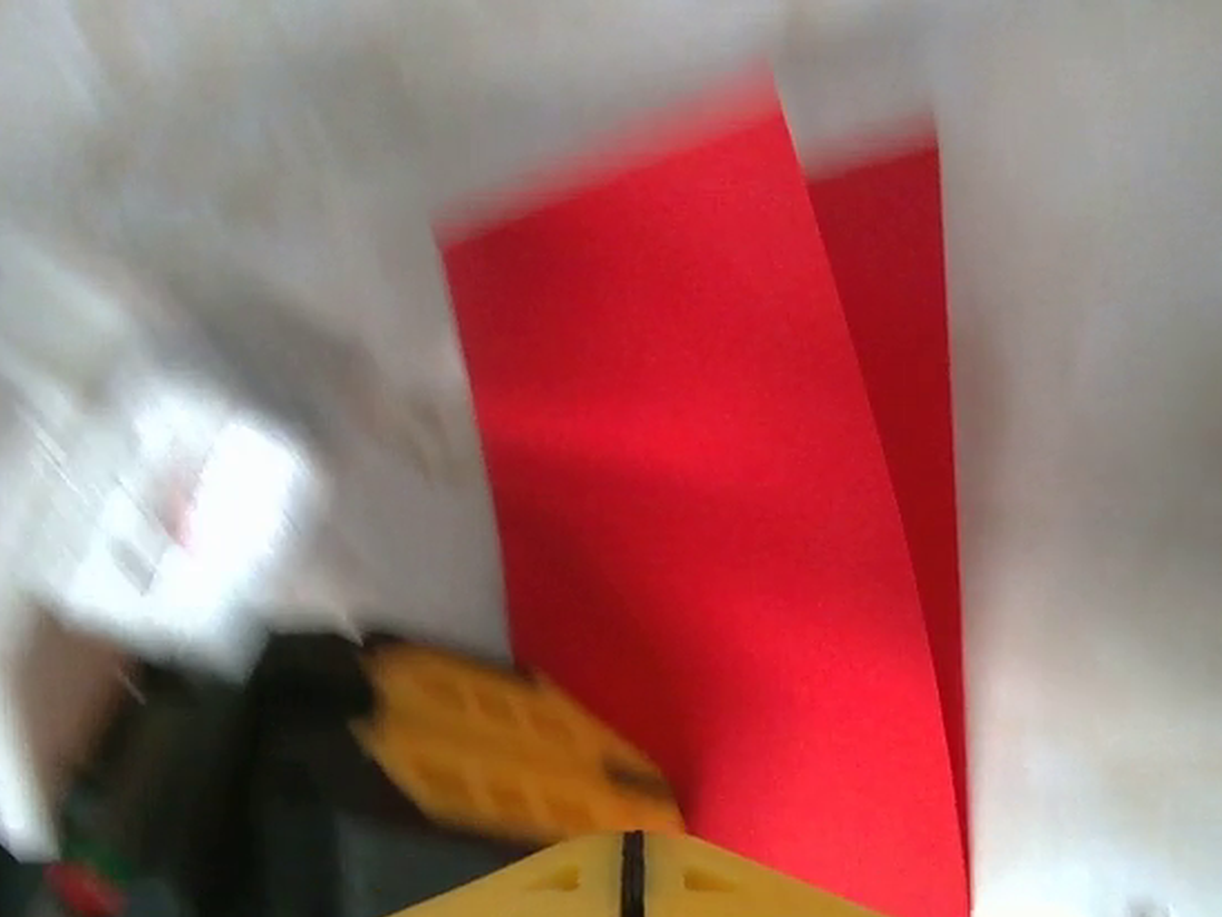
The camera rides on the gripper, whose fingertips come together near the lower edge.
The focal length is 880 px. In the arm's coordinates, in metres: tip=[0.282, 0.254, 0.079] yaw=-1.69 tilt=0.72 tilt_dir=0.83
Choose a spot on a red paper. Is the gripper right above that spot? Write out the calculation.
Red paper: at (708, 567)
Going straight down, the gripper lands at: (875, 730)
Offset right in the picture ~ -0.033 m
Offset up in the picture ~ 0.027 m
Picture right, in the arm's axes = (cos(yaw), sin(yaw)) = (cos(-1.69), sin(-1.69)) = (-0.119, -0.993)
Picture up, in the arm's axes = (-sin(yaw), cos(yaw)) = (0.993, -0.119)
Move = offset right * picture right + offset up * picture up = -0.033 * (-0.119, -0.993) + 0.027 * (0.993, -0.119) = (0.031, 0.030) m
Target = tip + move = (0.282, 0.254) + (0.031, 0.030) = (0.313, 0.284) m
Length of the move = sqrt(0.031**2 + 0.030**2) = 0.043 m
Lined up (within 0.02 m)? 0.043 >= 0.02, so no
